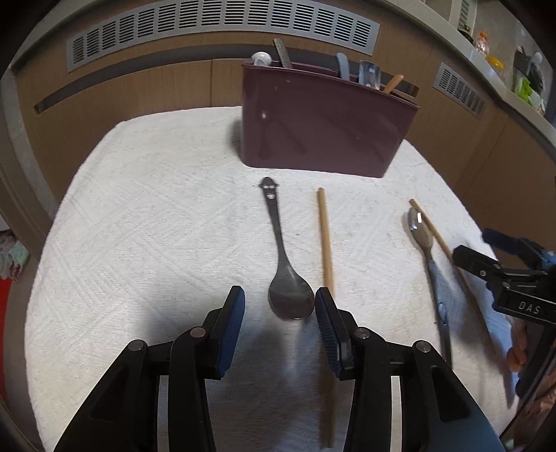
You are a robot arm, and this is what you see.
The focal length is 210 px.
Estimate, in the real 3D scene, the distance from the spot at pixel (441, 208) to the spot at pixel (304, 336). Measure in centimetres. Answer: approx. 25.3 cm
Estimate, in the real 3D scene, the distance from the spot at pixel (406, 313) to the spot at pixel (298, 56). Measure in centimetres. Answer: approx. 40.7 cm
Estimate, in the real 3D scene, the distance from the spot at pixel (408, 161) to the spot at pixel (111, 155). Measure in centimetres. Answer: approx. 44.2 cm
What is the depth value of the spot at pixel (298, 56), in centimetres? Answer: approx. 27.9 cm
Is the spot at pixel (304, 336) nearer the camera than the spot at pixel (441, 208), or is it the reverse? Answer: the spot at pixel (304, 336)
Give the depth of the spot at pixel (406, 313) relative to the camera. Measure in centimetres. Answer: approx. 13.3 cm
The spot at pixel (408, 161) farther than the spot at pixel (250, 364) by, in centimetres? Answer: approx. 19.0 cm
What's the z-distance of the spot at pixel (111, 155) from the camera, in centimetres? Answer: approx. 19.8 cm
